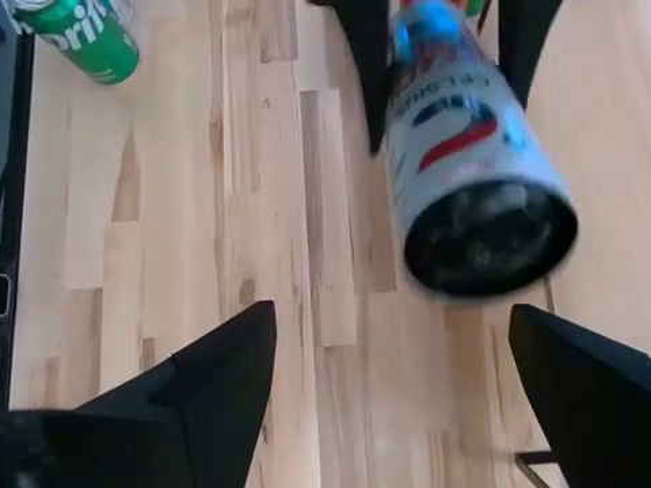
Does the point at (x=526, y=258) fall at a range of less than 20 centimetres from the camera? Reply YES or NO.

YES

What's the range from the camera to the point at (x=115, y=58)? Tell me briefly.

About 49.5 centimetres.

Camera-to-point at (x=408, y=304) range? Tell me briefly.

Roughly 43.9 centimetres.

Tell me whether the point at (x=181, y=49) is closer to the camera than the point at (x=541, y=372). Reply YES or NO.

NO

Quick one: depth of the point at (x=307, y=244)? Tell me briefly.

46.5 centimetres from the camera.

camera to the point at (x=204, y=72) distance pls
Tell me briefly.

Estimated at 51.9 centimetres.

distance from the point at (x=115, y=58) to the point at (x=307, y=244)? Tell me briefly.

That's roughly 29.2 centimetres.

